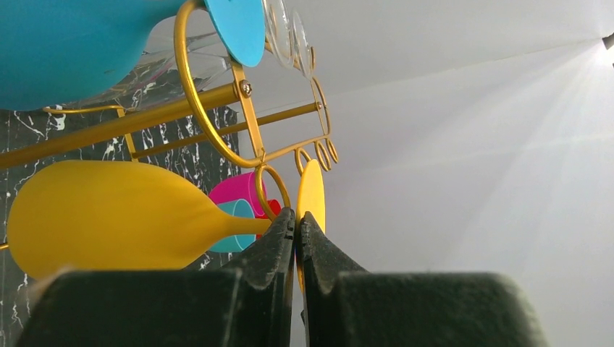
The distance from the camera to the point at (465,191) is 30.5 in.
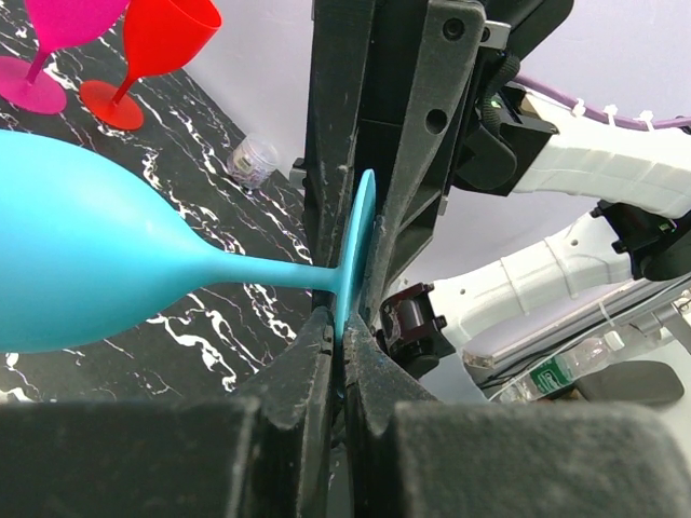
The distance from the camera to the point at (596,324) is 30.6 in.
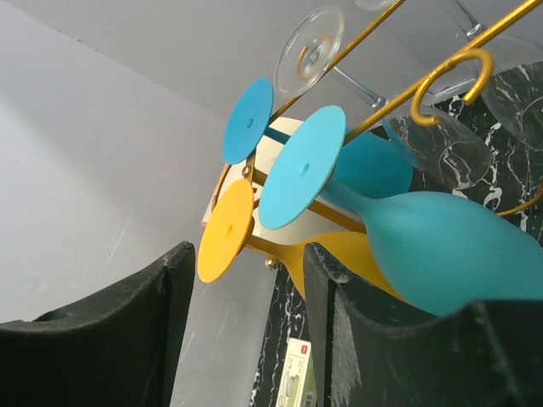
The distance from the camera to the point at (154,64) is 27.2 in.
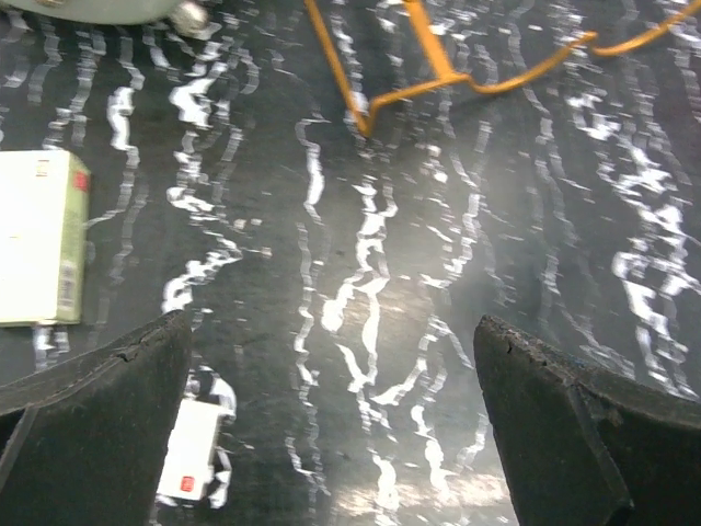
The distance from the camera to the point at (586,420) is 3.3 in.
